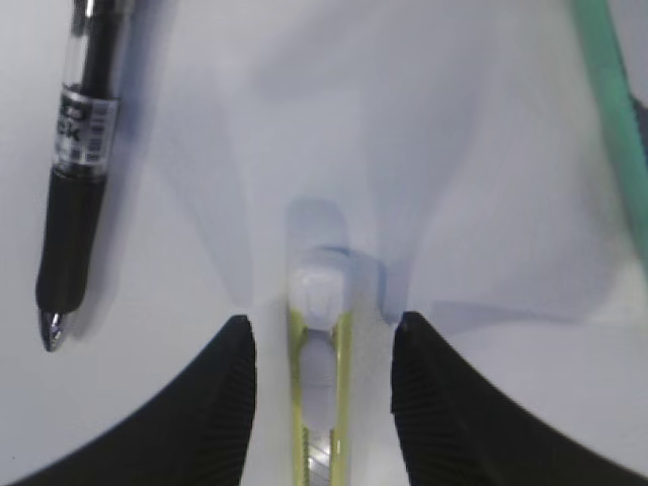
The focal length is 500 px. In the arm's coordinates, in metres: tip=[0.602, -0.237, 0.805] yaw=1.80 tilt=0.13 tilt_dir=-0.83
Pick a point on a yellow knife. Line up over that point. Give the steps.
Yellow knife: at (321, 391)
Spot straight below the gripper: (321, 327)
Gap right in the picture ≈ 0.000 m
Gap up in the picture ≈ -0.016 m
Picture right, in the arm's axes = (cos(yaw), sin(yaw)) = (cos(1.80), sin(1.80)) = (-0.227, 0.974)
Picture up, in the arm's axes = (-sin(yaw), cos(yaw)) = (-0.974, -0.227)
Move = gap right * picture right + gap up * picture up = 0.000 * (-0.227, 0.974) + (-0.016) * (-0.974, -0.227) = (0.016, 0.004) m
Target = tip + move = (0.602, -0.237) + (0.016, 0.004) = (0.618, -0.233) m
Length of the move = sqrt(0.016^2 + 0.004^2) = 0.016 m
Lined up already (within 0.02 m)? 0.016 < 0.02, so yes
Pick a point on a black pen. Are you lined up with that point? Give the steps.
Black pen: at (76, 171)
Spot straight below the gripper: (321, 327)
Gap right in the picture ≈ -0.055 m
Gap up in the picture ≈ 0.036 m
Picture right, in the arm's axes = (cos(yaw), sin(yaw)) = (cos(1.80), sin(1.80)) = (-0.227, 0.974)
Picture up, in the arm's axes = (-sin(yaw), cos(yaw)) = (-0.974, -0.227)
Move = gap right * picture right + gap up * picture up = -0.055 * (-0.227, 0.974) + 0.036 * (-0.974, -0.227) = (-0.023, -0.062) m
Target = tip + move = (0.602, -0.237) + (-0.023, -0.062) = (0.579, -0.299) m
Length of the move = sqrt((-0.023)^2 + (-0.062)^2) = 0.066 m
Lined up (within 0.02 m)? 0.066 >= 0.02, so no
